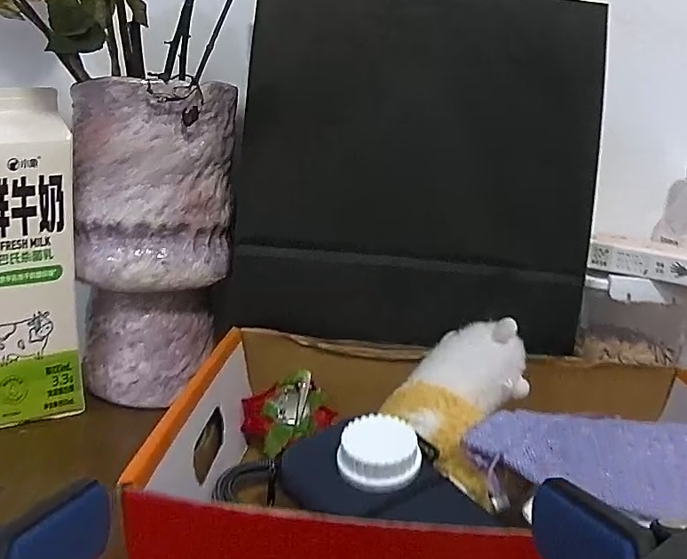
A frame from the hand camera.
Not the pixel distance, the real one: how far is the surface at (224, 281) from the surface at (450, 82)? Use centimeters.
Around 21.6 centimeters.

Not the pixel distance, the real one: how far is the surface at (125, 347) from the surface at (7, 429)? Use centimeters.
Around 10.7 centimeters.

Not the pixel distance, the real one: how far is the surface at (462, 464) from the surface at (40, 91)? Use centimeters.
Around 37.1 centimeters.

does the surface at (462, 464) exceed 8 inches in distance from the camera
Yes.

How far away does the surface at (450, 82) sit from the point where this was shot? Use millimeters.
441 millimeters.

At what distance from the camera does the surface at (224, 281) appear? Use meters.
That's 0.480 meters.

